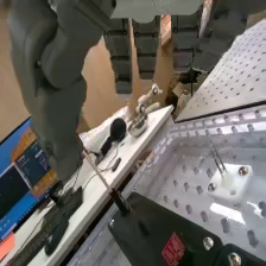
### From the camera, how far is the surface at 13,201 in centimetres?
84.1 cm

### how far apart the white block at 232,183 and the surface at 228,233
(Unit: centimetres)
4.3 cm

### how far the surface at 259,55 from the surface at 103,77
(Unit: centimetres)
248.7 cm

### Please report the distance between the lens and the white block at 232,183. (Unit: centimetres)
17.8 cm

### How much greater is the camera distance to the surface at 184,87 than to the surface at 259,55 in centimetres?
229.6 cm

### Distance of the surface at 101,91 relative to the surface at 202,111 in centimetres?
240.2 cm

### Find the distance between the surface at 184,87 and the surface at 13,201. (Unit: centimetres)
246.8 cm

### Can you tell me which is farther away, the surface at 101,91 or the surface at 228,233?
the surface at 101,91

